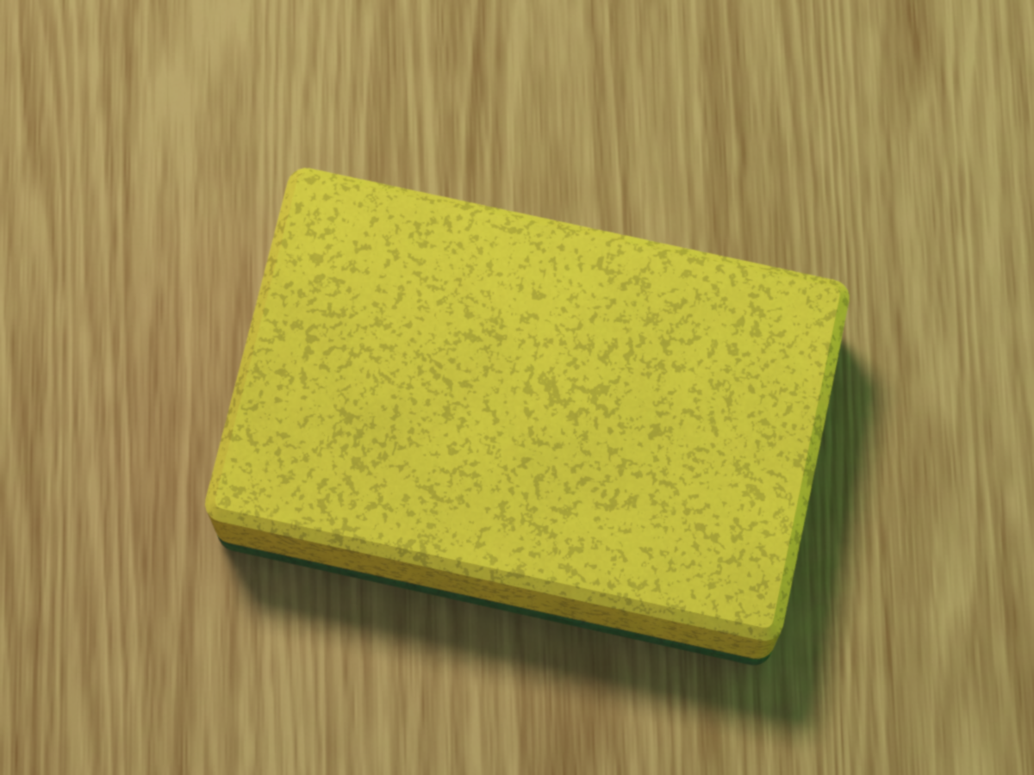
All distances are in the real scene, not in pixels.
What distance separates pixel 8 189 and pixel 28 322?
28mm

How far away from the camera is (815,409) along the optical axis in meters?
0.56

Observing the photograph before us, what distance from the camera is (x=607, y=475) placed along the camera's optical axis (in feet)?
1.83

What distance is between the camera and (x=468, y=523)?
55.4 centimetres

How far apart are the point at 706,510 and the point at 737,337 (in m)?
0.03

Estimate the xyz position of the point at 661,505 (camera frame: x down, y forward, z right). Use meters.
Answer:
(0.021, 0.555, 0.026)

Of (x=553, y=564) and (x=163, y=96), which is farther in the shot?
(x=163, y=96)

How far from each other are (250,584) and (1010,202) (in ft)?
0.55

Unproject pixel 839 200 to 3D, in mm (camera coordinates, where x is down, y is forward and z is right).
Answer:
(-37, 600, 63)

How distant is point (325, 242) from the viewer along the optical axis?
56.8 centimetres

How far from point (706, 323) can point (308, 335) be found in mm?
73

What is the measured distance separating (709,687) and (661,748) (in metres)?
0.01

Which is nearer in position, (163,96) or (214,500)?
(214,500)

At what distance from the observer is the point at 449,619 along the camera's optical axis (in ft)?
1.90

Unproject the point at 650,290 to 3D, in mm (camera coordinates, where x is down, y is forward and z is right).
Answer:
(-18, 566, 25)

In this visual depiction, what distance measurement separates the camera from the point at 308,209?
570mm

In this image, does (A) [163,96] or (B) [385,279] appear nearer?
(B) [385,279]

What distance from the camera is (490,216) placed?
570mm

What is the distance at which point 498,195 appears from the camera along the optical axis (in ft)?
1.97

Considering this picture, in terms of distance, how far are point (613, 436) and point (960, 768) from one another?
3.57 inches

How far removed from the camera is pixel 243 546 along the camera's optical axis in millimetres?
576
